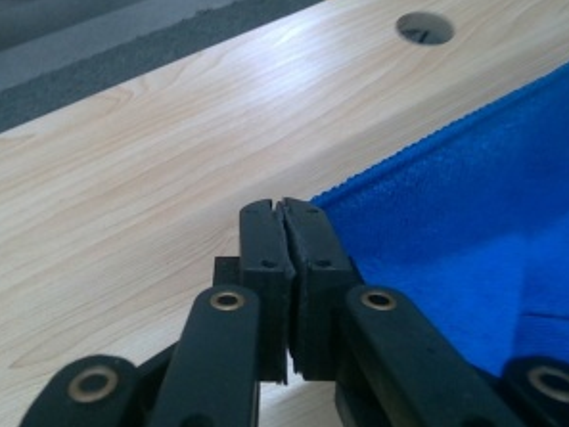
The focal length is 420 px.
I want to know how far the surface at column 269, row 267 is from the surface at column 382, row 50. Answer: around 32.4 cm
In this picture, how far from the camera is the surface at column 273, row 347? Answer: around 8.1 cm
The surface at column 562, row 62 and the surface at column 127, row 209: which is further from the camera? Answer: the surface at column 562, row 62
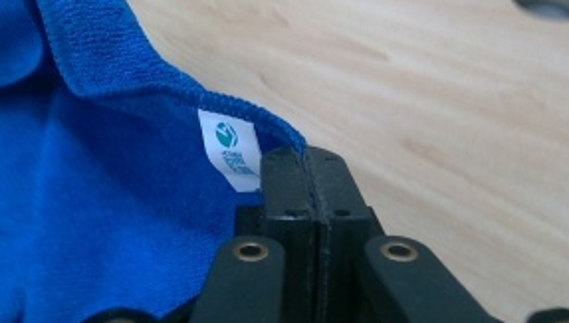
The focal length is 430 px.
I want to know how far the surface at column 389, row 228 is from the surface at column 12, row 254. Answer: around 16.5 cm
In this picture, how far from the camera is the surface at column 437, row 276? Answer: around 6.6 cm
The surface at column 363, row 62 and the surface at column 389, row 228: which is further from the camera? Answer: the surface at column 363, row 62
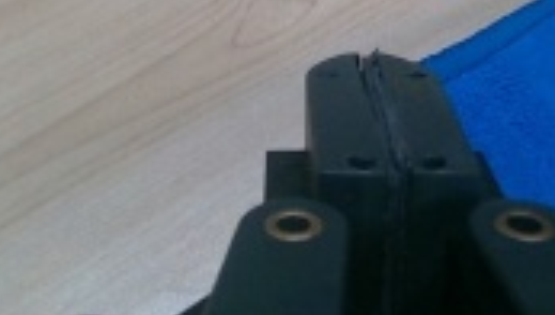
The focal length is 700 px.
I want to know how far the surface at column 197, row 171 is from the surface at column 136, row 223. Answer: around 2.1 cm
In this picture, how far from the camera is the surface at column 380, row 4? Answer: around 22.0 cm
